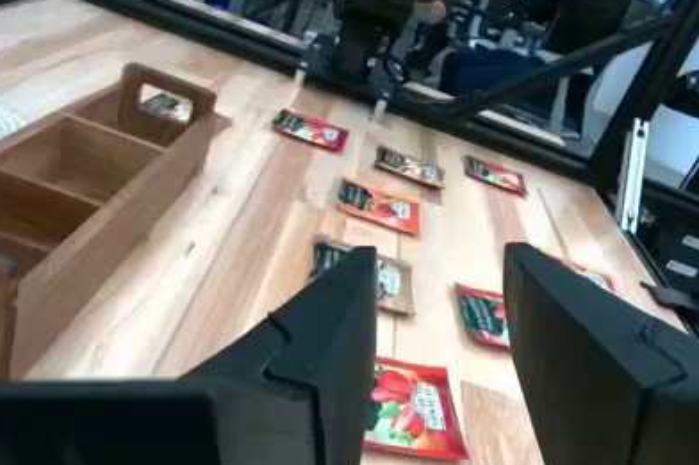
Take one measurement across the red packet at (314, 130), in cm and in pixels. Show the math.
Actual span: about 7.5 cm
Opposite edges: (276, 118), (345, 141)
Apparent span = sqrt((345 - 276)^2 + (141 - 118)^2) = 73 px
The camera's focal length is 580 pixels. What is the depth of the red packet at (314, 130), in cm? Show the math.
Distance from the camera = focal length * actual span / apparent span = 580 * 7.5 / 73 = 59.6 cm
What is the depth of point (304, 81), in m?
0.737
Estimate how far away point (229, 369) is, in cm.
6.2
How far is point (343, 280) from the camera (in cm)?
8.9
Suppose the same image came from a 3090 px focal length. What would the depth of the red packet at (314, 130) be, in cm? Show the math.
Distance from the camera = focal length * actual span / apparent span = 3090 * 7.5 / 73 = 317.5 cm
